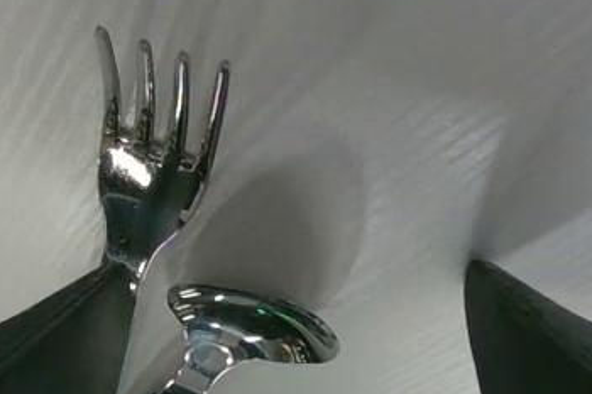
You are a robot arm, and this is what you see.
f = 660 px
- Suppose a tracker confused the two and placed the fork located at [148, 153] at the spoon located at [252, 330]'s location. In the image, is its error toward the left or right?
= right
- If the picture were flipped upside down, would the fork located at [148, 153] be below the spoon located at [252, 330]?
= yes
- When the spoon located at [252, 330] is spotted before the fork located at [148, 153] during a straight side-to-side glance across the photo, toward which side, left or right, is the glance moving?
= left
